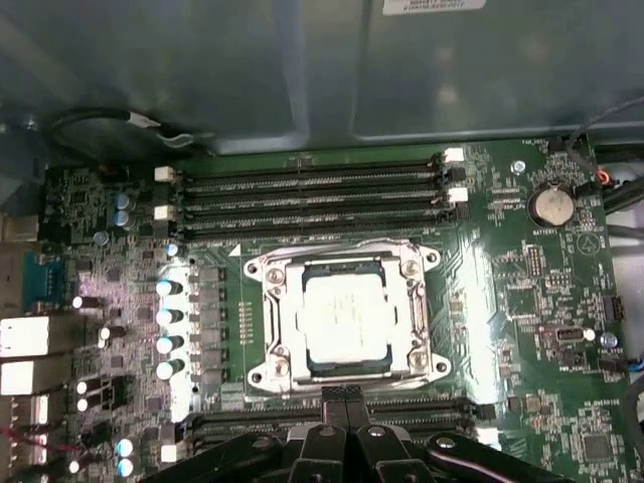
If I drew a straight line from the thin silver metal cpu cover at (x=342, y=264) to the small flat square cpu at (x=344, y=318), how long would it be? Answer in millimeters. Reply in plain English.
~27 mm
If I drew a straight line from pixel (x=381, y=327) to the green circuit board at (x=523, y=303), how long would it be? Answer in millimeters. Reply in plain English.
~77 mm
If I drew a straight line from pixel (x=153, y=70) to pixel (x=98, y=179), how long would it be? Answer in millimeters. Reply in plain English.
~101 mm
If I drew a straight line from pixel (x=426, y=179) to pixel (x=215, y=159), how long would it be? Answer in millimeters. Reply in plain English.
~114 mm
If I drew a straight line from pixel (x=469, y=91) to pixel (x=196, y=133), how long would it be? Answer in millimeters. Reply in plain English.
~129 mm
